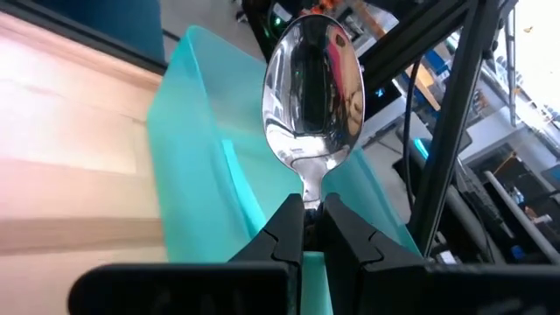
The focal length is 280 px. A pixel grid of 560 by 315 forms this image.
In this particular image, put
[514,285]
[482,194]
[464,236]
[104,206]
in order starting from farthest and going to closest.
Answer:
[482,194], [464,236], [104,206], [514,285]

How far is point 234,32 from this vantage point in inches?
97.83

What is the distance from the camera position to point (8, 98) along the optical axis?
0.137 m

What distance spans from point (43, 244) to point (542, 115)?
14.290 ft

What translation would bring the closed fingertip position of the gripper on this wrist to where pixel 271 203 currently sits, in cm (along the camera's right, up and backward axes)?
(-2.0, -1.9, -12.9)

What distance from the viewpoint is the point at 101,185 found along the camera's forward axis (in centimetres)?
14.4

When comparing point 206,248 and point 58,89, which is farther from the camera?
point 58,89

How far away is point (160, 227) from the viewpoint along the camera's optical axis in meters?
0.155

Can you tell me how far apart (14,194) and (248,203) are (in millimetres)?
120

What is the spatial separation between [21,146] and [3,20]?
8.6 centimetres

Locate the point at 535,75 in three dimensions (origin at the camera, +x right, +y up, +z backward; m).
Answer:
(2.890, 0.952, -3.212)

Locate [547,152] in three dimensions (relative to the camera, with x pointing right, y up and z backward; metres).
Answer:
(2.965, 0.069, -3.153)

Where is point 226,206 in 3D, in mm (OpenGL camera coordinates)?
(-24, -20, -120)

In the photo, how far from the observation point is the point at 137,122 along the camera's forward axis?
18.5 centimetres

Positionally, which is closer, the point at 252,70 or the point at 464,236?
the point at 252,70

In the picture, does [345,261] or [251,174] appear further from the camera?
[251,174]

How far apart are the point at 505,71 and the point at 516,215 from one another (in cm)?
357.4

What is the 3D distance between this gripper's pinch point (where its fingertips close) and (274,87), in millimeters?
49

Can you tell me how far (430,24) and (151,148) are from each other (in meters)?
0.273

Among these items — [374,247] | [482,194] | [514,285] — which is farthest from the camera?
[482,194]

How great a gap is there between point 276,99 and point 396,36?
0.780ft

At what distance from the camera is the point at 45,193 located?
4.90 inches

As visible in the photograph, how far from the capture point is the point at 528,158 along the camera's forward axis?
3.239m

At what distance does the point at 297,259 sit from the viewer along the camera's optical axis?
6.2cm

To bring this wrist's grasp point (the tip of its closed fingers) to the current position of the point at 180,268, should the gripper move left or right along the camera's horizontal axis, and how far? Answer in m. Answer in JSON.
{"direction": "left", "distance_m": 0.024}

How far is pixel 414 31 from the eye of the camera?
28.0 cm

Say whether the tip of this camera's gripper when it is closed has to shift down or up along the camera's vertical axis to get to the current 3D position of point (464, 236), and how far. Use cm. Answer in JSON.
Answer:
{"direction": "down", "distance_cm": 12.6}
